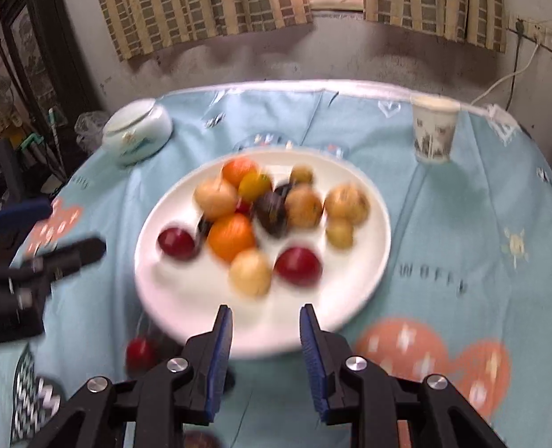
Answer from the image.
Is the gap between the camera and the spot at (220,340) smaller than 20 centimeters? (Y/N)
Y
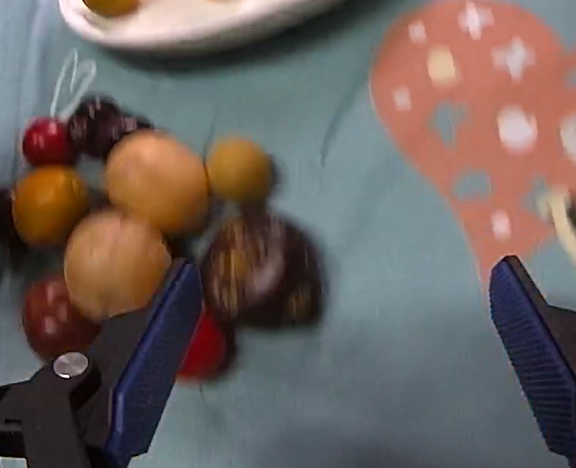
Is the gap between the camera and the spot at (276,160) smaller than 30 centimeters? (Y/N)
Y
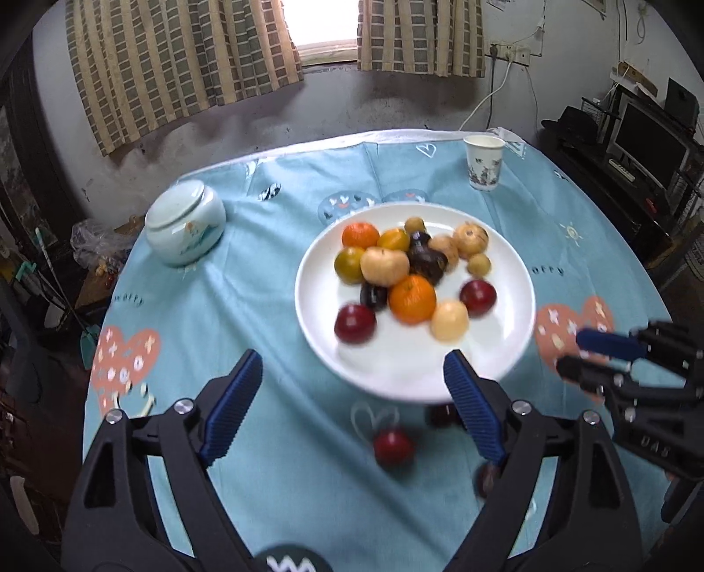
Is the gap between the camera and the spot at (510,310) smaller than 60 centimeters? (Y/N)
Y
